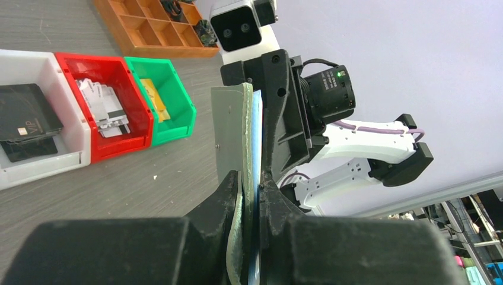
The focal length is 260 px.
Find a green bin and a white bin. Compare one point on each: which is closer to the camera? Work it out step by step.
Green bin: at (156, 69), depth ≈ 58.5 cm
White bin: at (28, 66), depth ≈ 38.5 cm
Compare the depths: 38.5 < 58.5
Closer to the camera: white bin
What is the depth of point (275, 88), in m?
0.214
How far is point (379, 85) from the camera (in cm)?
77.7
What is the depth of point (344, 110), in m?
0.307
